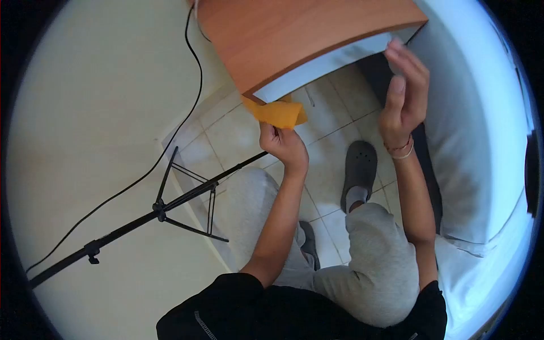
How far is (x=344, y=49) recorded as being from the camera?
0.208 m

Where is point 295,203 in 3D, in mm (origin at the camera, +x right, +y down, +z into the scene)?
(49, 63, 363)

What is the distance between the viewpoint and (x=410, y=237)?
26.4 cm

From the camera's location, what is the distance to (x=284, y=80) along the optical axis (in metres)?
0.243

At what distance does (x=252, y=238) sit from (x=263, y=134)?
26.6 cm

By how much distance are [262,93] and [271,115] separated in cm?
4.0

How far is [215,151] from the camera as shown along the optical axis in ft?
2.539

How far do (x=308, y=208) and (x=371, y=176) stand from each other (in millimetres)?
293

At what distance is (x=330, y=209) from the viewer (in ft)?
2.274

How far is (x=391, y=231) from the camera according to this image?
10.07 inches

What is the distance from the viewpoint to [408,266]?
7.04 inches

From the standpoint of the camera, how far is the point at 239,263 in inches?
17.04

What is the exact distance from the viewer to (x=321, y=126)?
64.6cm

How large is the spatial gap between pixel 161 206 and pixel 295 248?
0.427 metres

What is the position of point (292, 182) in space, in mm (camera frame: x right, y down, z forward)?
(41, 18, 346)

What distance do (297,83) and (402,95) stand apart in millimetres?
157

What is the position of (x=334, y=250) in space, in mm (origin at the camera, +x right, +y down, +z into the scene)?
(281, 350, 704)
